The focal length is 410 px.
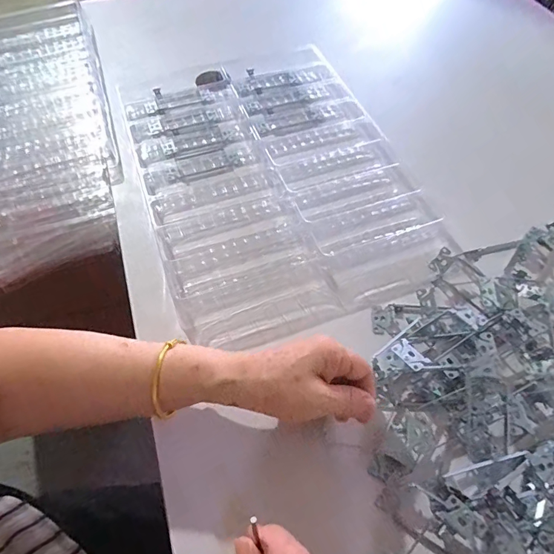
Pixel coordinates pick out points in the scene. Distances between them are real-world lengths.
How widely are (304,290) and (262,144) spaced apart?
0.781ft

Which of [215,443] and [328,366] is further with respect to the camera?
[215,443]

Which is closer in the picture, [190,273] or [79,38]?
[190,273]

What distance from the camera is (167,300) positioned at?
18.05 inches

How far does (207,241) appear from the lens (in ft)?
1.635

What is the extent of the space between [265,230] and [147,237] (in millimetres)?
146

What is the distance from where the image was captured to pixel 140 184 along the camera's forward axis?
532mm

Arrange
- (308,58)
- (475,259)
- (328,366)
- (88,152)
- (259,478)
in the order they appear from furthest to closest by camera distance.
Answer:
(308,58) > (88,152) > (475,259) > (259,478) > (328,366)

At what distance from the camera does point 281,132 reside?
59.7 cm

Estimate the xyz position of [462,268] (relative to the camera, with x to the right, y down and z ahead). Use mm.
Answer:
(218, -10, 480)

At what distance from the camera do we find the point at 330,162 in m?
0.562

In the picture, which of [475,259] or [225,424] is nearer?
[225,424]

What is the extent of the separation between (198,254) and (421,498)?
0.336 m

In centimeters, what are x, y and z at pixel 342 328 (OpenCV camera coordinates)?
(7.1, 5.5, 44.2)

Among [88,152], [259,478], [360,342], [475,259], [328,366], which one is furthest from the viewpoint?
[88,152]

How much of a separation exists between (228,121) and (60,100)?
10.48 inches

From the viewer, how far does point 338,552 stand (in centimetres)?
32.9

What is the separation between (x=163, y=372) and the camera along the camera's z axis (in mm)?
325

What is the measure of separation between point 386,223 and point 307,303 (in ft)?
0.507

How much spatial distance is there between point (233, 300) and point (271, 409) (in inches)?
6.57

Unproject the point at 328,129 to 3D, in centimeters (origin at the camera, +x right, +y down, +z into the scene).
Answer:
(7.4, -21.4, 59.0)

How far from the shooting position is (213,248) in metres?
0.491

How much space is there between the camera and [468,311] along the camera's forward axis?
422 mm
